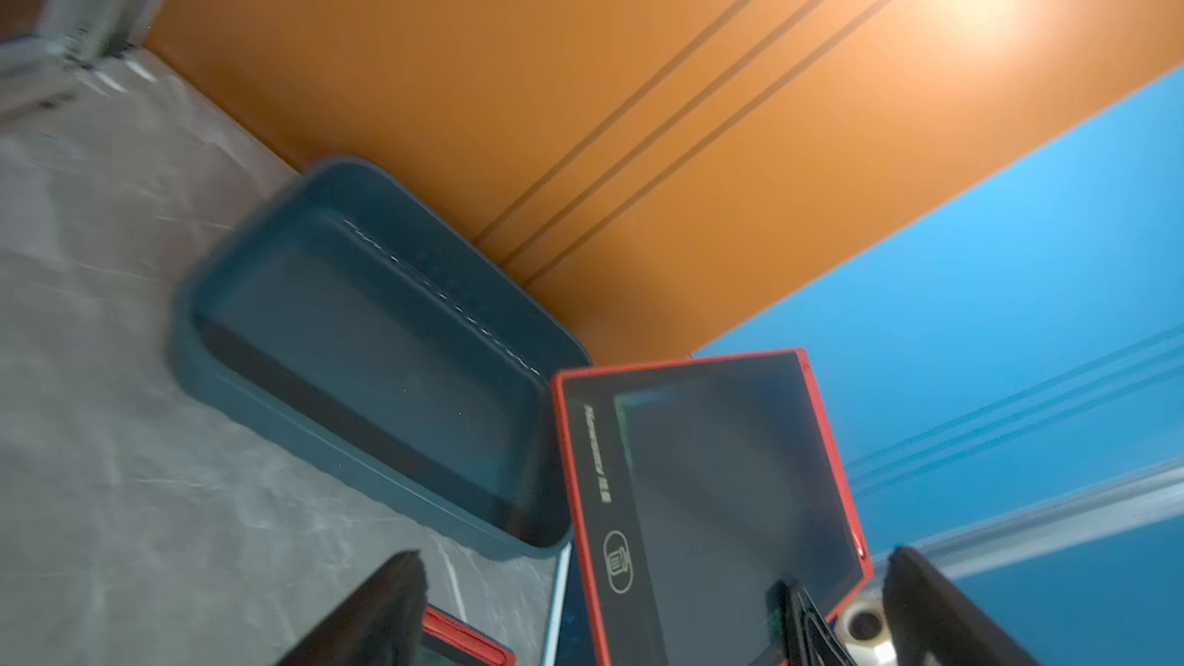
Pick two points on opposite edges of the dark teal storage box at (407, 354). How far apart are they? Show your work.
True span ≈ 24.3 cm
Opposite edges: (338, 477), (470, 244)
Apparent span = √((470 − 338)² + (477 − 244)²) = 268 px
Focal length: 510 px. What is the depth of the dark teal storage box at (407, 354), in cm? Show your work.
Distance from the camera = focal length × true span / apparent span = 510 × 24.3 / 268 = 46.2 cm
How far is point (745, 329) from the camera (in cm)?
63.0
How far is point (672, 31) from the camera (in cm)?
44.0
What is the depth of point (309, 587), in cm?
35.2
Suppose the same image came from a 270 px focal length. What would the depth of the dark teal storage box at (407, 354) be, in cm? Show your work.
Distance from the camera = focal length × true span / apparent span = 270 × 24.3 / 268 = 24.5 cm
